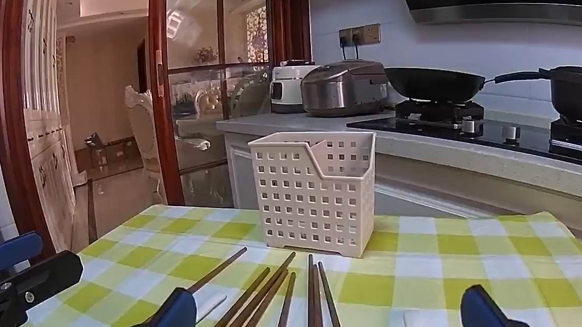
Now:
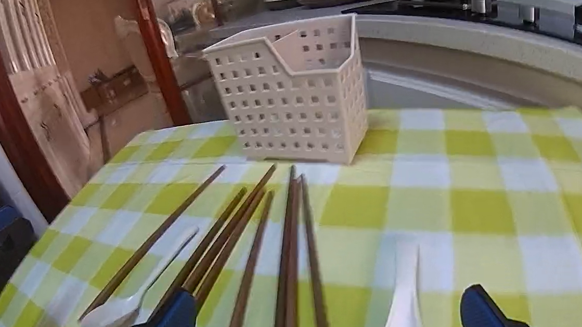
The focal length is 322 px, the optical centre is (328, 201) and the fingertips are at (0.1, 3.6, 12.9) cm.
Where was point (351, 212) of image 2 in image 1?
[364, 294]
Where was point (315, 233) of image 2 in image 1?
[335, 306]
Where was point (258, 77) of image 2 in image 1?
[293, 175]
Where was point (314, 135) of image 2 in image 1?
[333, 231]
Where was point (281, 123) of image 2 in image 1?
[305, 218]
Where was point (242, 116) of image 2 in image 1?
[270, 207]
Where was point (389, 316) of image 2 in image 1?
out of view
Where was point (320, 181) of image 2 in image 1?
[335, 269]
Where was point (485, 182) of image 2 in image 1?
[470, 273]
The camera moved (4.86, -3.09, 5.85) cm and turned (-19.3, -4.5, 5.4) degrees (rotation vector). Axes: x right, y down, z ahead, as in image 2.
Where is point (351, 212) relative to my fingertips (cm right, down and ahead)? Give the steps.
In image 1: (364, 294)
Lens distortion: small
Without the rotation = (364, 294) rotated by (19.3, 4.5, -5.4) degrees = (392, 179)
Shift in x = 392 - 351 = 41 px
Pixels from centre = 392 - 328 = 64 px
Depth = (focal length * move right - pixels from centre * move ahead) / shift = (322 * 4.86 - 64 * 5.85) / 41 = (1564.92 - 374.4) / 41 = 1190.52 / 41 = 29.0 cm
Right of the camera = (x - centre x) * depth / focal length = (351 - 328) * 29.0 / 322 = 2.1 cm
Down from the camera = (y - centre y) * depth / focal length = (212 - 201) * 29.0 / 322 = 1.0 cm
Offset = (right, down, depth) - fingertips = (2.1, 1.0, 29.0) - (0.1, 3.6, 12.9) = (2.0, -2.6, 16.1) cm
Would the fingertips close on that exact spot? no
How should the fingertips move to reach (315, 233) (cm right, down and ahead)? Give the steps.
In image 1: (335, 306)
Lens distortion: small
Without the rotation = (335, 306) rotated by (19.3, 4.5, -5.4) degrees = (364, 192)
Shift in x = 364 - 315 = 49 px
Pixels from centre = 364 - 328 = 36 px
Depth = (focal length * move right - pixels from centre * move ahead) / shift = (322 * 4.86 - 36 * 5.85) / 49 = (1564.92 - 210.6) / 49 = 1354.32 / 49 = 27.6 cm
Right of the camera = (x - centre x) * depth / focal length = (315 - 328) * 27.6 / 322 = -1.1 cm
Down from the camera = (y - centre y) * depth / focal length = (233 - 201) * 27.6 / 322 = 2.7 cm
Offset = (right, down, depth) - fingertips = (-1.1, 2.7, 27.6) - (0.1, 3.6, 12.9) = (-1.2, -0.9, 14.7) cm
Would the fingertips close on that exact spot? no
